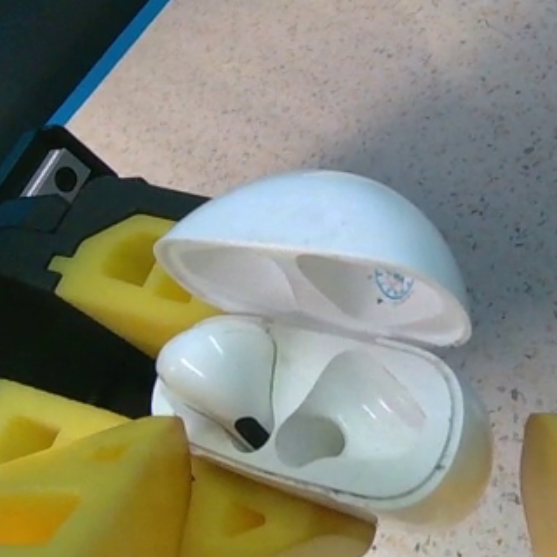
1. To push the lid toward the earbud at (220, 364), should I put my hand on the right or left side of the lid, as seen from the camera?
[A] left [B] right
[B]
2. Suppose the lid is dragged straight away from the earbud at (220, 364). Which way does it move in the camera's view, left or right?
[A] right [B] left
[A]
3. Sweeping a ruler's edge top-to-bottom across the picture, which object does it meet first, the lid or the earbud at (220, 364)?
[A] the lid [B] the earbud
[A]
